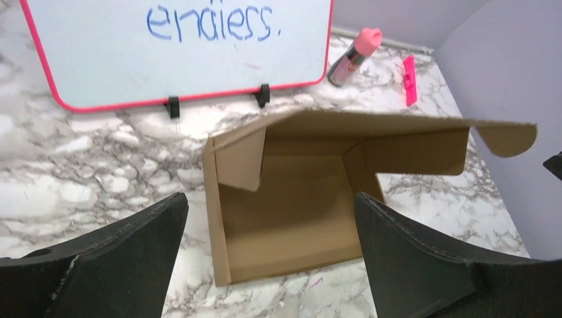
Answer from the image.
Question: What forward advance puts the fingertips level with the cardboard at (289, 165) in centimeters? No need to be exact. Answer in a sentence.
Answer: Projected onto the approach axis, the distance from the fingertips to the cardboard at (289, 165) comes to 22 centimetres.

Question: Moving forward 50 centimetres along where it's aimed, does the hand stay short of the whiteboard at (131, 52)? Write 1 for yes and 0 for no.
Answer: 0

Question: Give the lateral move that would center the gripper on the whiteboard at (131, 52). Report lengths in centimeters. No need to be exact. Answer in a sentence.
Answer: The arm's lateral step to align the jaws with the whiteboard at (131, 52) is 18 centimetres left.

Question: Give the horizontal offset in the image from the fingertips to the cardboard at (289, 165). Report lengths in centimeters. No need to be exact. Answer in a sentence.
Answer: The lateral offset of the cardboard at (289, 165) from the gripper fingertips is 2 centimetres right.

